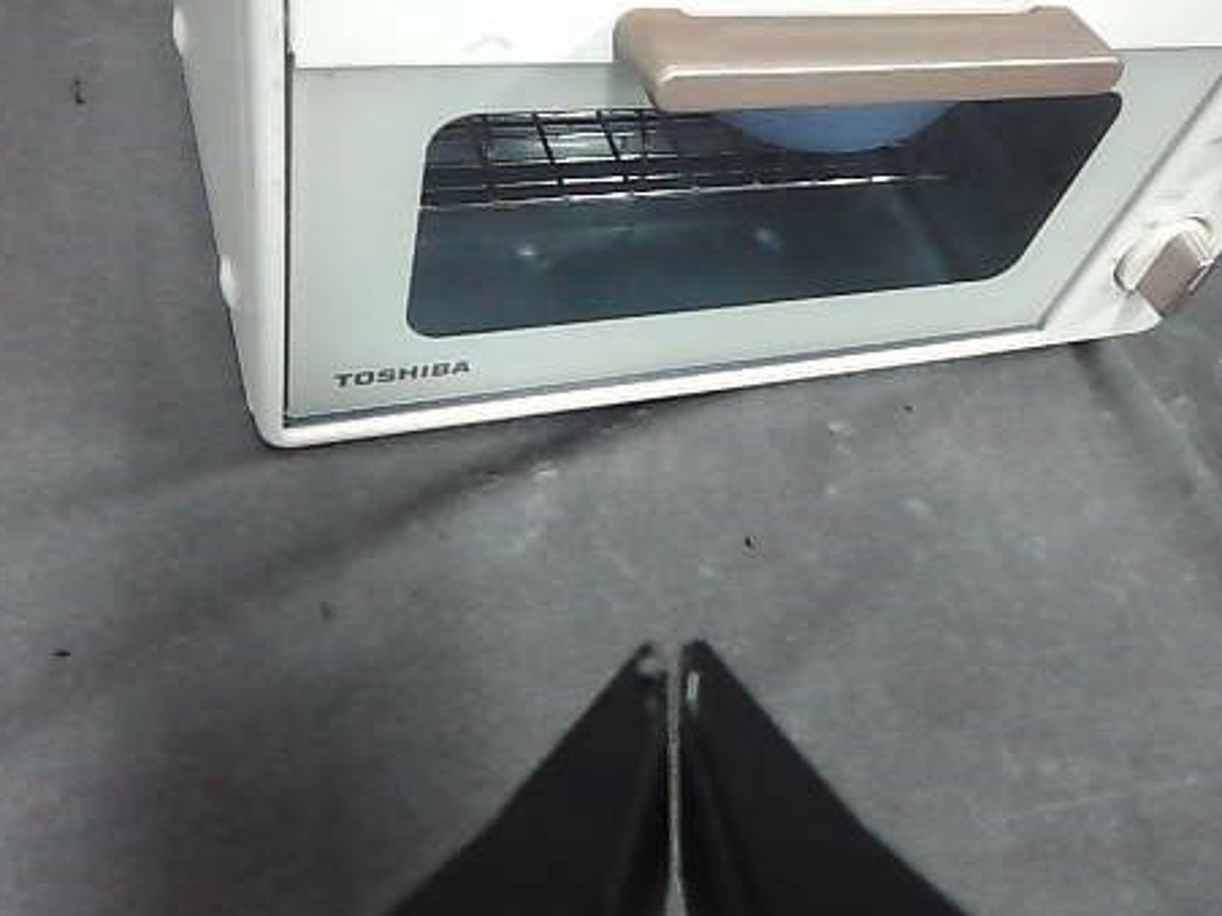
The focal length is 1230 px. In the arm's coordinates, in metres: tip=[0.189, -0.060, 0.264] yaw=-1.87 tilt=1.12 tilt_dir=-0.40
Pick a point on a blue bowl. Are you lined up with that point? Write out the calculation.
Blue bowl: at (833, 128)
Where the gripper would land if lowered straight down: below the picture
Offset right in the picture ≈ 0.071 m
Offset up in the picture ≈ 0.256 m
Picture right, in the arm's axes = (cos(yaw), sin(yaw)) = (cos(-1.87), sin(-1.87)) = (-0.295, -0.956)
Picture up, in the arm's axes = (-sin(yaw), cos(yaw)) = (0.956, -0.295)
Move = offset right × picture right + offset up × picture up = 0.071 × (-0.295, -0.956) + 0.256 × (0.956, -0.295) = (0.224, -0.143) m
New position = tip + move = (0.189, -0.060) + (0.224, -0.143) = (0.413, -0.203) m
Distance to move = √(0.224² + (-0.143)²) = 0.266 m
Lined up (within 0.02 m)? 0.266 ≥ 0.02, so no
